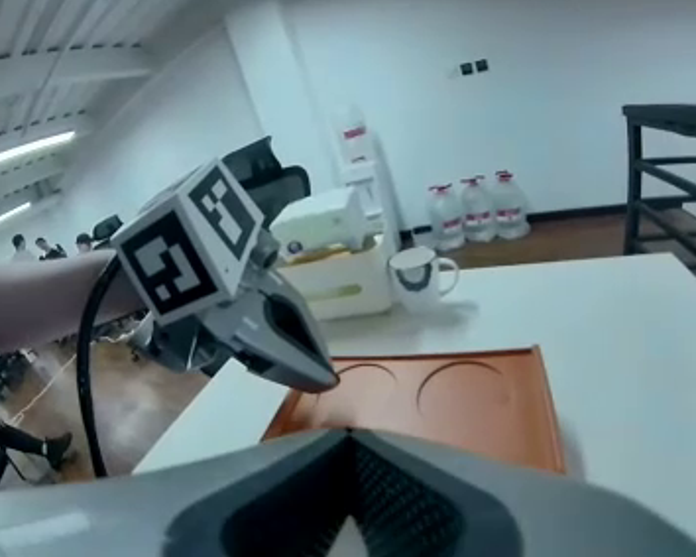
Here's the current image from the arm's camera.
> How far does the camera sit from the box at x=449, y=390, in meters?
0.252 meters.
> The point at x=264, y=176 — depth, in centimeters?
121.0 centimeters.
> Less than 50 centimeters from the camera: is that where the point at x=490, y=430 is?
Yes.
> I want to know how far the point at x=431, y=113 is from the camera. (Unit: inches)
84.9 inches.
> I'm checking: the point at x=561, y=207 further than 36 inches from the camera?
Yes.
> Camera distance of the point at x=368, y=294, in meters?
0.472 meters.
